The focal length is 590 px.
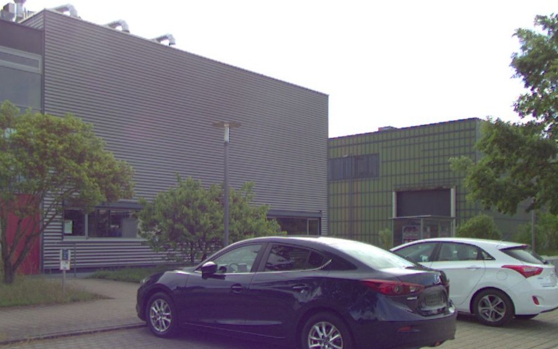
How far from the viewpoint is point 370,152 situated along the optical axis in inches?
2111

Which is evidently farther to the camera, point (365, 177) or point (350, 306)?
point (365, 177)

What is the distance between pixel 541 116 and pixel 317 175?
10537 millimetres

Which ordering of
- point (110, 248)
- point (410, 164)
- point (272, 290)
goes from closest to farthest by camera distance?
point (272, 290)
point (110, 248)
point (410, 164)

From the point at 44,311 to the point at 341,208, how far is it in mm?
46287

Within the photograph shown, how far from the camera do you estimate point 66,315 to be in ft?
30.2

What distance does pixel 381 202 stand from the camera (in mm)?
52560

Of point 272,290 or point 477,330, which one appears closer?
point 272,290

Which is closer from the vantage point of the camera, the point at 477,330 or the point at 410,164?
the point at 477,330

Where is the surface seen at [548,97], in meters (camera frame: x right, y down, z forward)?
(10.04, -2.73, 24.99)

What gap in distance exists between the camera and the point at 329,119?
32.4 m

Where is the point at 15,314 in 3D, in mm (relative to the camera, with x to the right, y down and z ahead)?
(-4332, 2212, 9133)

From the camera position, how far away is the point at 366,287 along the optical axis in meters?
6.34

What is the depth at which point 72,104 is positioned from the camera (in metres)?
19.7

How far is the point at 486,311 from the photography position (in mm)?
10863

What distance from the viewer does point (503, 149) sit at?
2401cm

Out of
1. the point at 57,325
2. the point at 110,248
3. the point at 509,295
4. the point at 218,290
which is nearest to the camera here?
the point at 218,290

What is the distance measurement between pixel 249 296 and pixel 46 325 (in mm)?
3294

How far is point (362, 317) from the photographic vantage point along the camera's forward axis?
630 centimetres

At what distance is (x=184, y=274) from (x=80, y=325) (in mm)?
1825

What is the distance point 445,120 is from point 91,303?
42792 millimetres

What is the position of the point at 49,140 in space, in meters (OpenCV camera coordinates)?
(-4.27, -0.64, 10.65)

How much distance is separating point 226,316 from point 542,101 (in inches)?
918
